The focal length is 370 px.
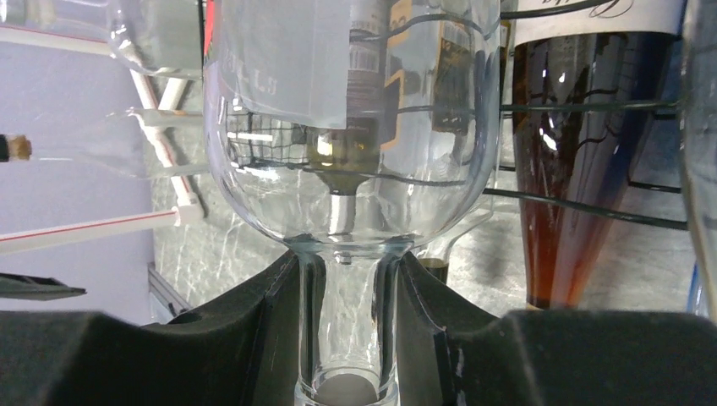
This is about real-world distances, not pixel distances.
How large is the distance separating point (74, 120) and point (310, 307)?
81.1 cm

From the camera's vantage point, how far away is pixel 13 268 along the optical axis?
2.243ft

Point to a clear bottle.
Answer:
(347, 169)

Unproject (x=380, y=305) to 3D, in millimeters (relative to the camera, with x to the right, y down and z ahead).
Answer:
(5, 31, 111)

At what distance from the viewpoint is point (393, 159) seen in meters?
0.093

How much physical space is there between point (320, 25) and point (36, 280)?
0.425 meters

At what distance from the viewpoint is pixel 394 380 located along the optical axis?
11.7 centimetres

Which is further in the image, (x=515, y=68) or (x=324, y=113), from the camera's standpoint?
(x=515, y=68)

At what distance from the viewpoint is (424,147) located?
0.094 metres

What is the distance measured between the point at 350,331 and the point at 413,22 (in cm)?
8.8

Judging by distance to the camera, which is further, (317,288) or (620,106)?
(620,106)

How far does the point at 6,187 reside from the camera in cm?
64.5

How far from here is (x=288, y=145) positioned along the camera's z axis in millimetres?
92

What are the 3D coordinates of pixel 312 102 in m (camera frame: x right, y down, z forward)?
(-0.013, -0.024, 0.089)

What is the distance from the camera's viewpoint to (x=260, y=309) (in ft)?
0.257

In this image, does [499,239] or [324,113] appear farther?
[499,239]

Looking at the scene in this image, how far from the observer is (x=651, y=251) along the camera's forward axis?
0.229 metres

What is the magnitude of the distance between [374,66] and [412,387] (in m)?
0.074
